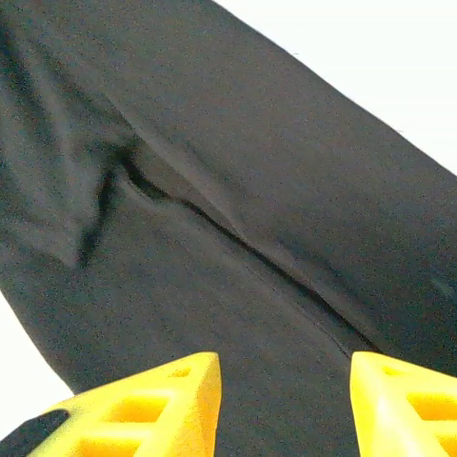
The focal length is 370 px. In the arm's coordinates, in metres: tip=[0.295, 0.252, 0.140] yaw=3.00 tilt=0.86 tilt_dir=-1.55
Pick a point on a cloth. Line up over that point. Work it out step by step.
Cloth: at (259, 248)
Spot straight below the gripper: (325, 378)
Gap right in the picture ≈ -0.039 m
Gap up in the picture ≈ 0.079 m
Picture right, in the arm's axes = (cos(yaw), sin(yaw)) = (cos(3.00), sin(3.00)) = (-0.990, 0.141)
Picture up, in the arm's axes = (-sin(yaw), cos(yaw)) = (-0.141, -0.990)
Move = gap right × picture right + gap up × picture up = -0.039 × (-0.990, 0.141) + 0.079 × (-0.141, -0.990) = (0.027, -0.084) m
Goal = tip + move = (0.295, 0.252) + (0.027, -0.084) = (0.322, 0.168) m
Length of the move = √(0.027² + (-0.084)²) = 0.088 m
Lined up already (within 0.02 m)? 0.088 ≥ 0.02, so no
